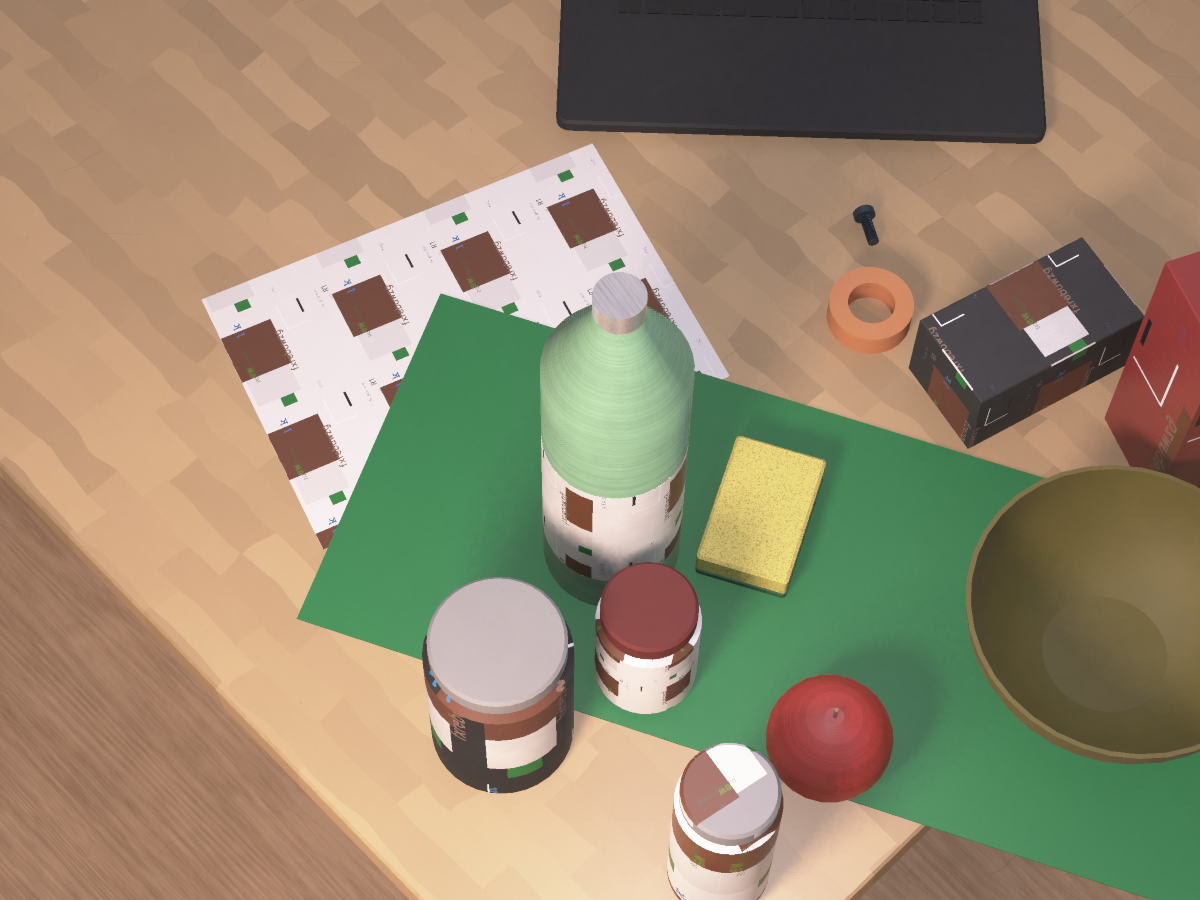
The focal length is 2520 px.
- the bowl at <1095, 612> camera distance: 5.3 ft.
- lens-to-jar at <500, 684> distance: 4.7 ft.
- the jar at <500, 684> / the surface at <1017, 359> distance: 1.4 ft.
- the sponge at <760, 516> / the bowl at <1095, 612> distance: 0.7 ft.
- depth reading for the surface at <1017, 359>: 5.4 ft.
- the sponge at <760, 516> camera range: 5.3 ft.
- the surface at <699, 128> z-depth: 5.8 ft.
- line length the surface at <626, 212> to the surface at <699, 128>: 0.3 ft.
